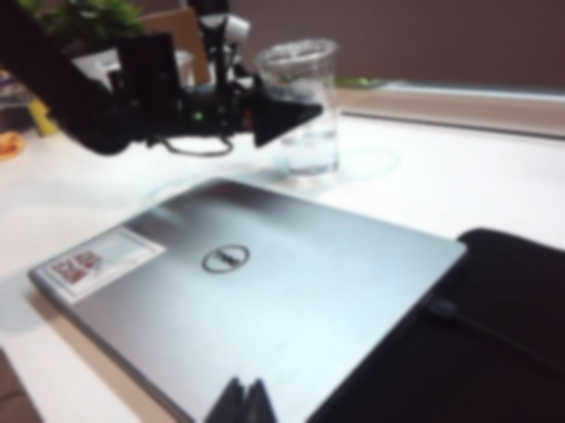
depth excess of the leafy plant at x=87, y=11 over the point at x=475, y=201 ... 17.7 inches.
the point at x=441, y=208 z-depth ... 17.5 inches.
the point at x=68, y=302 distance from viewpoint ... 14.9 inches.
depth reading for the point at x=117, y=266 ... 16.4 inches.
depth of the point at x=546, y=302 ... 11.9 inches.
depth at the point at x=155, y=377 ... 11.4 inches.
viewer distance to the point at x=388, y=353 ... 11.2 inches.
